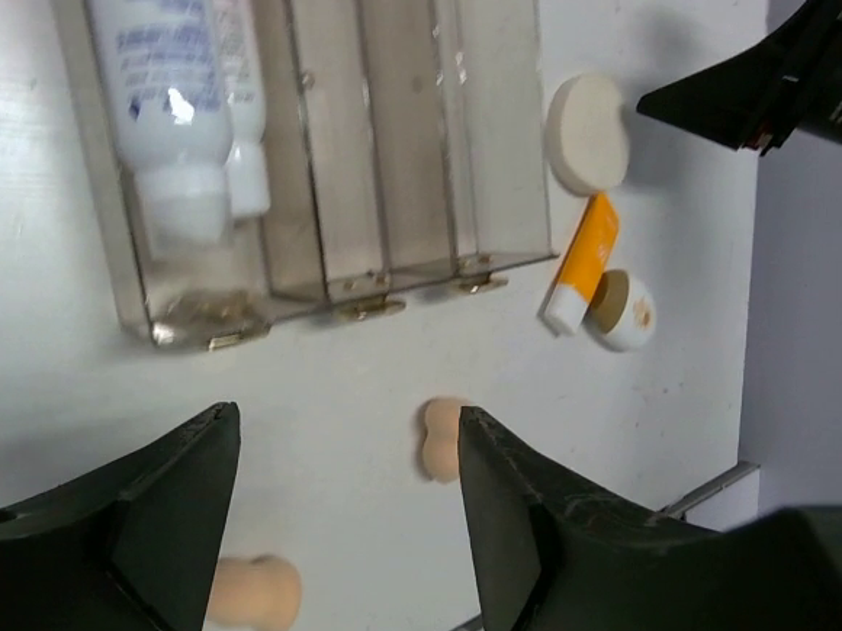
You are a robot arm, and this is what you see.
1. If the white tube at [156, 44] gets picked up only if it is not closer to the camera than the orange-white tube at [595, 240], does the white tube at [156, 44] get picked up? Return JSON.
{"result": "no"}
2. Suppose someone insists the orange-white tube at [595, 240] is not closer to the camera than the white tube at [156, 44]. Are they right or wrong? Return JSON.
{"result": "right"}
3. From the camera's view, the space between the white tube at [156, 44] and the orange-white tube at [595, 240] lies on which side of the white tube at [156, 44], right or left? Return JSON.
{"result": "right"}
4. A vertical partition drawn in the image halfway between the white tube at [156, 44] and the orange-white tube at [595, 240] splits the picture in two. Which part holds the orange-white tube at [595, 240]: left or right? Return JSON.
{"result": "right"}
